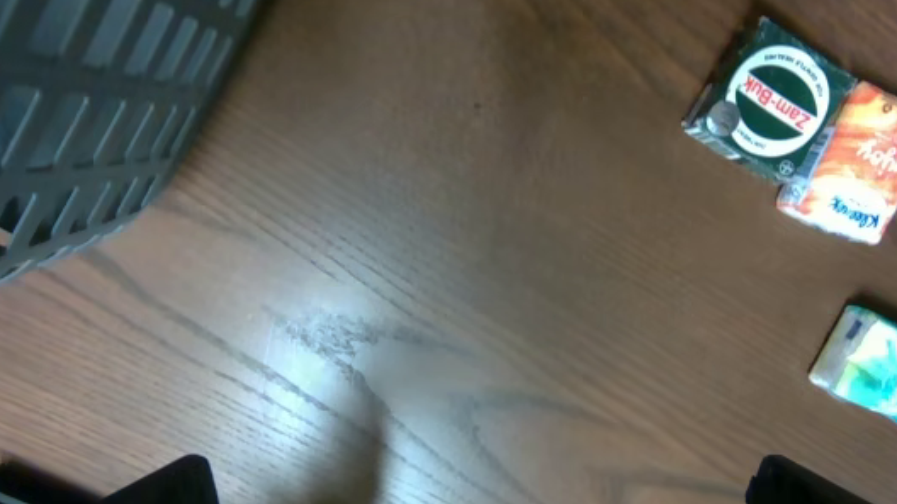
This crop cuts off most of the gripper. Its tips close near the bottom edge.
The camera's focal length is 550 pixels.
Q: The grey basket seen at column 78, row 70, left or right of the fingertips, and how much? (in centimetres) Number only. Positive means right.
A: -12.1
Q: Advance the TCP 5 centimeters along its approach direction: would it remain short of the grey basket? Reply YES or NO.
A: YES
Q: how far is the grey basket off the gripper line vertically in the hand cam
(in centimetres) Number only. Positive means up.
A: 6.1
